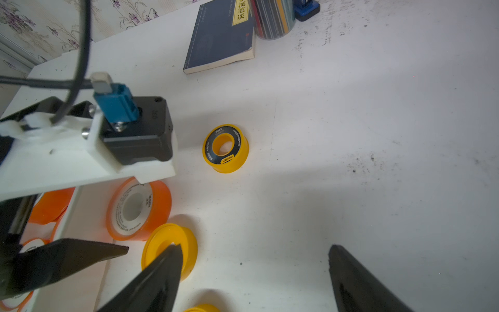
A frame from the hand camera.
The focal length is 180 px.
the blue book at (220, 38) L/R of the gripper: left
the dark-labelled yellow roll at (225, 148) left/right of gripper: left
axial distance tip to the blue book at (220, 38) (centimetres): 30.4
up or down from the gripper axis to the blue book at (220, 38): up
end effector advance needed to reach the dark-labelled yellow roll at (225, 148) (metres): 0.142
